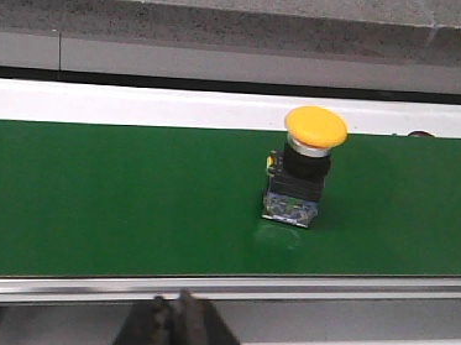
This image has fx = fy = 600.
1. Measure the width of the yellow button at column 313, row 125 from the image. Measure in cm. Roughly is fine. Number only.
4
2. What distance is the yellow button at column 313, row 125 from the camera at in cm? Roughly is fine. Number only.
37
